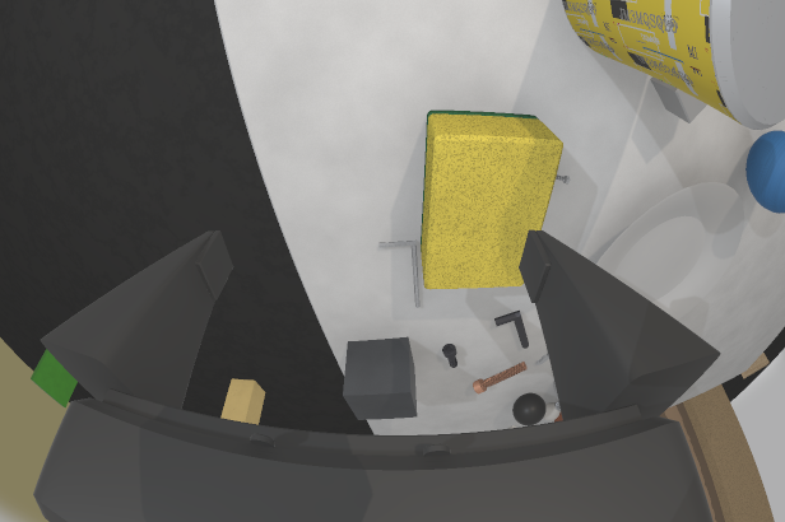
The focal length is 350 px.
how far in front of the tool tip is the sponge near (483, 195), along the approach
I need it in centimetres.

5.2

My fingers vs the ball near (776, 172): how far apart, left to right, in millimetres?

288 to the right

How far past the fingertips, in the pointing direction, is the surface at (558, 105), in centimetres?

9.1

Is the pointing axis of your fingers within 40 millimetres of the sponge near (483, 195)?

no

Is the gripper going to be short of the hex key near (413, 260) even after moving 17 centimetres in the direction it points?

no

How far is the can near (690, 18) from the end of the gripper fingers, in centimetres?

12.9

